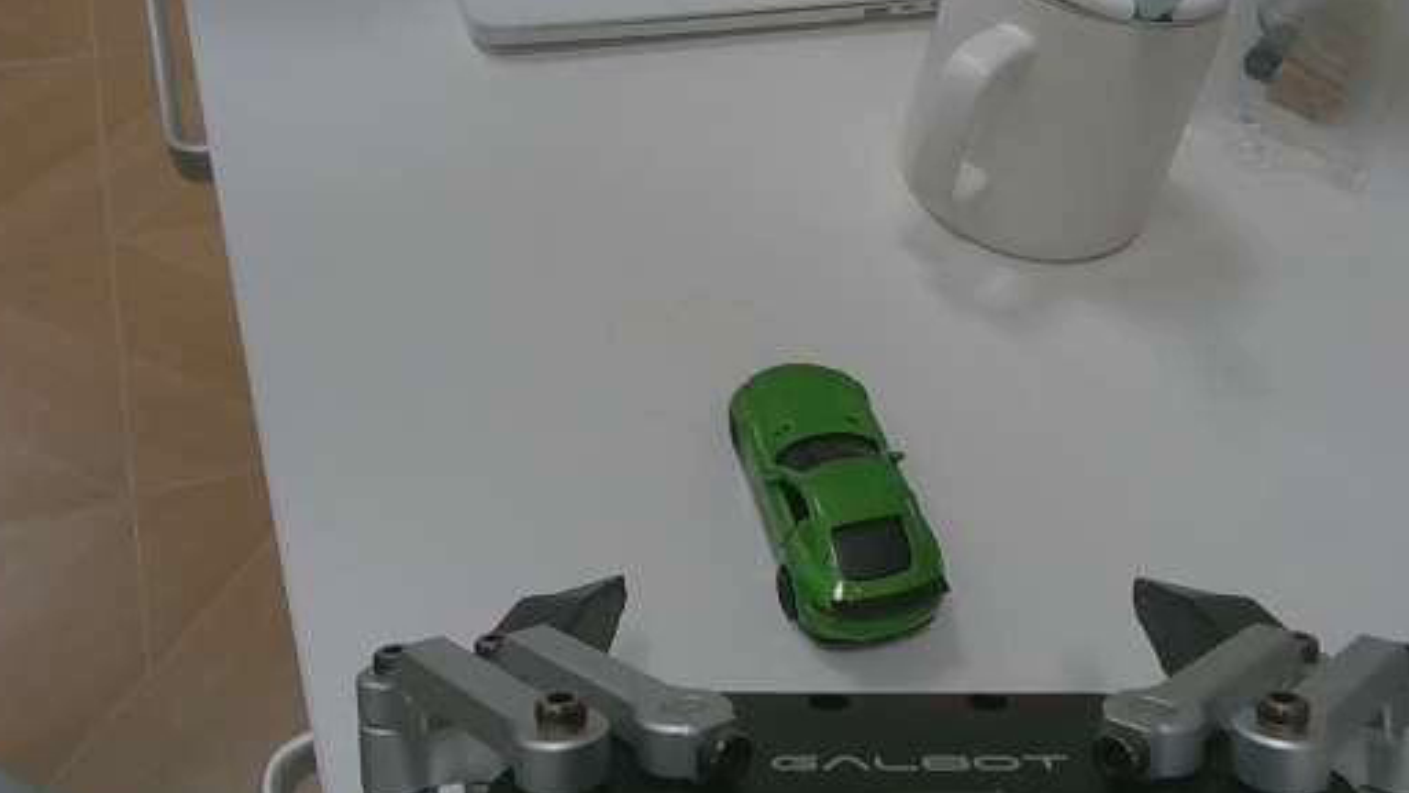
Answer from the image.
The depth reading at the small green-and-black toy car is 26 centimetres.
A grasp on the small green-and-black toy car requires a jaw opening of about 4 centimetres.
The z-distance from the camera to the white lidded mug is 31 centimetres.
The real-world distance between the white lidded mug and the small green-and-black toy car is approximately 15 centimetres.
